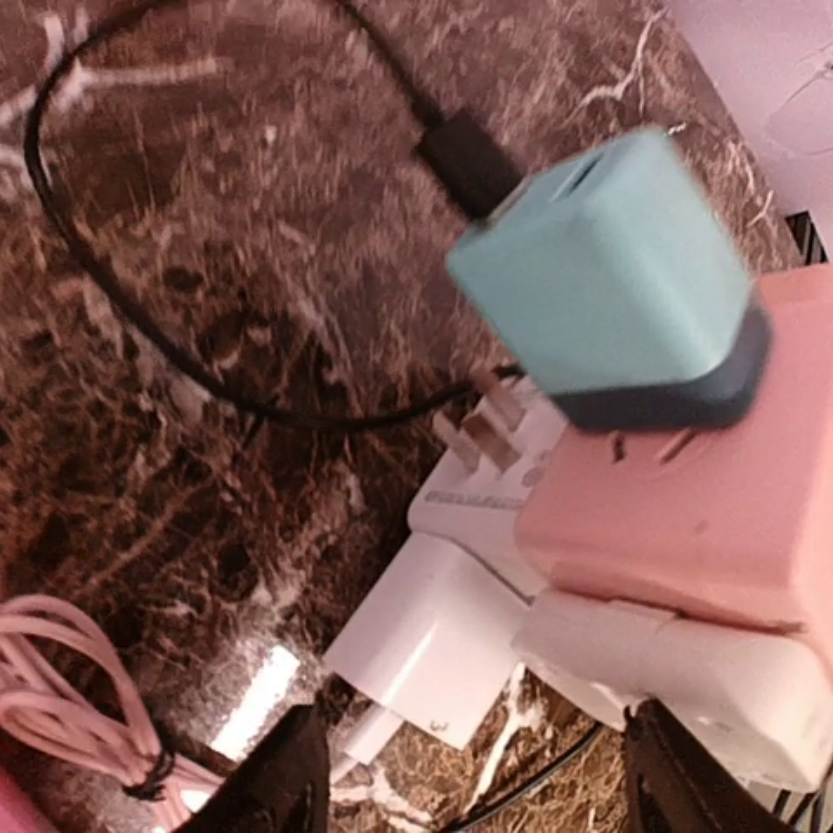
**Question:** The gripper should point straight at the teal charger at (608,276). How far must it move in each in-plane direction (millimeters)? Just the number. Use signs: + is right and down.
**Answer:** 16, -73

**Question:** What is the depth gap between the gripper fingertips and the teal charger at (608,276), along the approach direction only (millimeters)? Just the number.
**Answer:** 17

